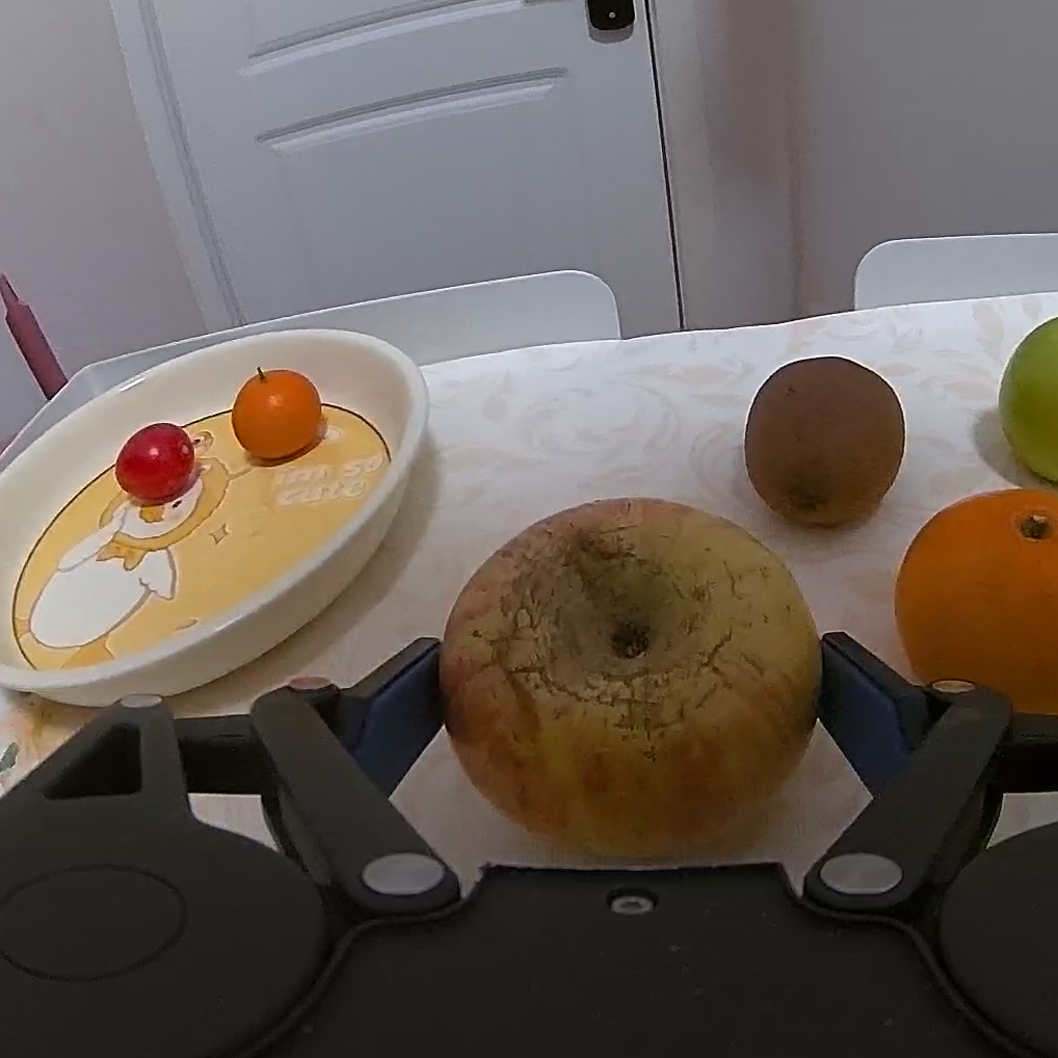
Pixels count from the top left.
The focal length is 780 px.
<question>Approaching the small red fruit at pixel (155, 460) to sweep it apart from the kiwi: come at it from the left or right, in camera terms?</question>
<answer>right</answer>
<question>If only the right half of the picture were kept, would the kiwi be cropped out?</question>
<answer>no</answer>
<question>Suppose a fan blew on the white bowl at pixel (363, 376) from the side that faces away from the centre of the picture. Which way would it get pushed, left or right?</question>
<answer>right</answer>
